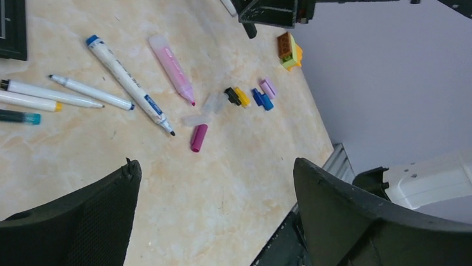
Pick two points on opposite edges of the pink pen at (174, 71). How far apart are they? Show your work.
True span: about 10.2 cm
Edges: (154, 36), (193, 105)
Apparent span = sqrt((193 - 154)^2 + (105 - 36)^2) = 79 px
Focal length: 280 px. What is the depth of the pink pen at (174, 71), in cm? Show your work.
Distance from the camera = focal length * true span / apparent span = 280 * 10.2 / 79 = 36.2 cm
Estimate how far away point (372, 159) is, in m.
0.765
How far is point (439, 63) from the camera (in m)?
0.621
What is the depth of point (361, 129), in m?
0.758
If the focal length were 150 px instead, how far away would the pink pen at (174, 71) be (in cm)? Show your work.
Distance from the camera = focal length * true span / apparent span = 150 * 10.2 / 79 = 19.4 cm
